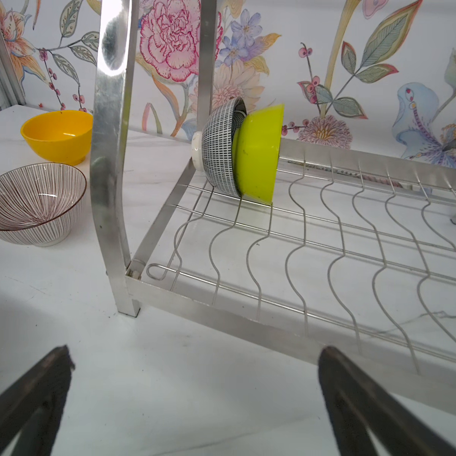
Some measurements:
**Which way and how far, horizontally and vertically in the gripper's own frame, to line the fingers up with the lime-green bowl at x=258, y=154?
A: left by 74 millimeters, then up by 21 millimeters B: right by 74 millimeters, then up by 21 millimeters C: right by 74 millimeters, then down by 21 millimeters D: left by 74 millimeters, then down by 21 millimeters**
B

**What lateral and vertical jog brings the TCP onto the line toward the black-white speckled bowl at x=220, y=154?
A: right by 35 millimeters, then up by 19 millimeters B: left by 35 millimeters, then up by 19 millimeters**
A

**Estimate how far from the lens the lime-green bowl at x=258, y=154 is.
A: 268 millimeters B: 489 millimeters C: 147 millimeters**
A

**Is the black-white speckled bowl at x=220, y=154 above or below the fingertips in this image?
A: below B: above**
B

